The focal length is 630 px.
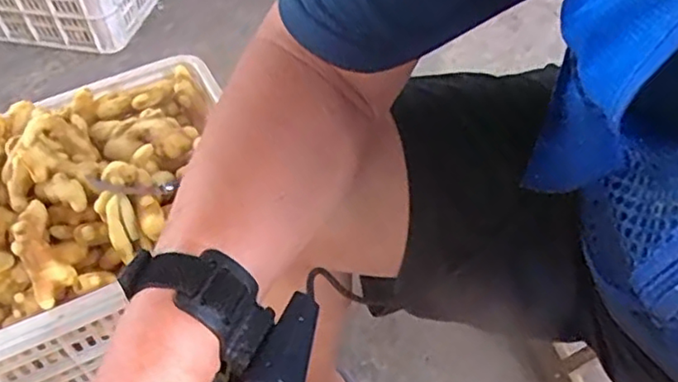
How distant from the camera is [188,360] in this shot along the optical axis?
0.898 feet

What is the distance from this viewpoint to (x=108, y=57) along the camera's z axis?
1.377 metres

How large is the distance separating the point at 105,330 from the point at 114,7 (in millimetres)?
865

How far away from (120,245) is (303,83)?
0.415m

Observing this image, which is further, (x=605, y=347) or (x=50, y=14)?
(x=50, y=14)

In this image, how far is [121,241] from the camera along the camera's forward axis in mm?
675

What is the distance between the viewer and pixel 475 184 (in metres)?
0.470

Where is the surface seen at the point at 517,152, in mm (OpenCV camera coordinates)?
(131, -28, 482)

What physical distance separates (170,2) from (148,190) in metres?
0.957

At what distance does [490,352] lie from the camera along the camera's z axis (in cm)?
88.6

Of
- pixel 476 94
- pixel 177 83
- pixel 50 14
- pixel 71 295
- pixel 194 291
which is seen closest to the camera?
pixel 194 291

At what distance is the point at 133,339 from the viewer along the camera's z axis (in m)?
0.271

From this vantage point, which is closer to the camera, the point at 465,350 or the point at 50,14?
the point at 465,350

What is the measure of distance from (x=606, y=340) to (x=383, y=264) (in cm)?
18.1

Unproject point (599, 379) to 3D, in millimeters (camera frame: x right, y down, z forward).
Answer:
(333, 243, 842)

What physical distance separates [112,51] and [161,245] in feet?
3.933

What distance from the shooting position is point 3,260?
2.130ft

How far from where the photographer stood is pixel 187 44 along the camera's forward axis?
4.666 feet

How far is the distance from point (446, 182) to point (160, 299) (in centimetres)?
24.7

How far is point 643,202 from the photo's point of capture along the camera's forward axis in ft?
1.079

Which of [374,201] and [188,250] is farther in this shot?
[374,201]

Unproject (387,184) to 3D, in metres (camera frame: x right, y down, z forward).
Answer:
(0.032, -0.004, 0.434)

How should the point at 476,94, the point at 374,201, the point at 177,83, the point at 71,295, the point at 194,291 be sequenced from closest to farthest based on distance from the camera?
the point at 194,291
the point at 374,201
the point at 476,94
the point at 71,295
the point at 177,83
